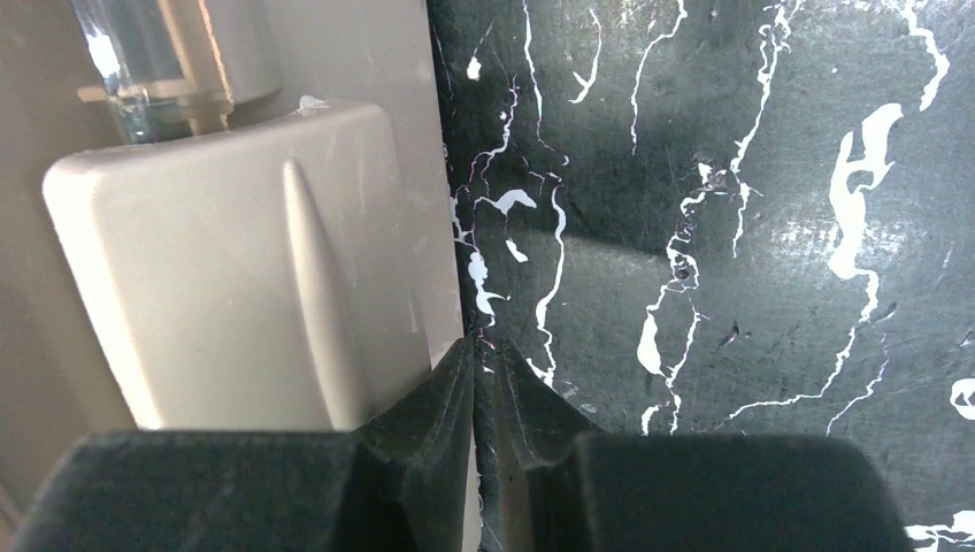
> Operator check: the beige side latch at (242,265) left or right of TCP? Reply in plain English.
I'd say left.
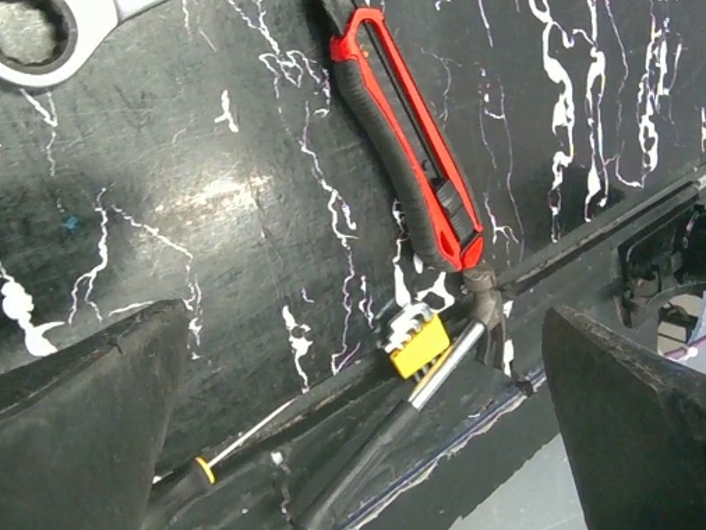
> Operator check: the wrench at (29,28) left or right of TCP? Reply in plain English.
I'd say left.
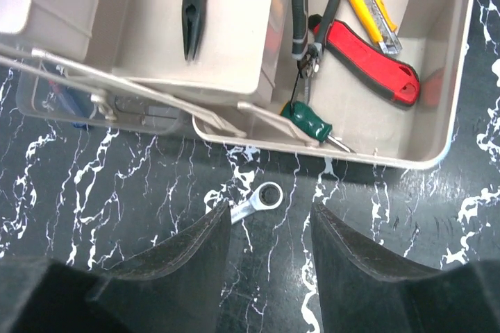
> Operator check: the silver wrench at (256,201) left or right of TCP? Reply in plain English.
I'd say left.
